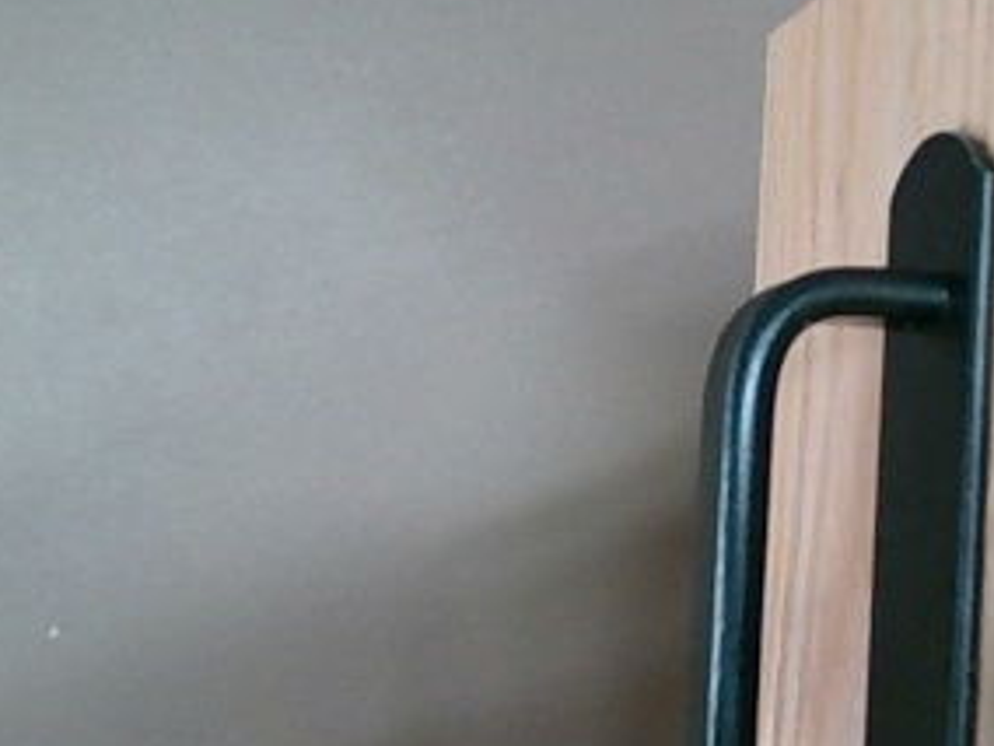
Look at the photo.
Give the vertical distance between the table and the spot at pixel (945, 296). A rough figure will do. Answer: 252 mm
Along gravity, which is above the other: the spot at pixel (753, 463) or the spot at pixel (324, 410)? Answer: the spot at pixel (753, 463)
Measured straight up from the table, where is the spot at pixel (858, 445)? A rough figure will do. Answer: 230 mm
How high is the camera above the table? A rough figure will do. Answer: 413 mm
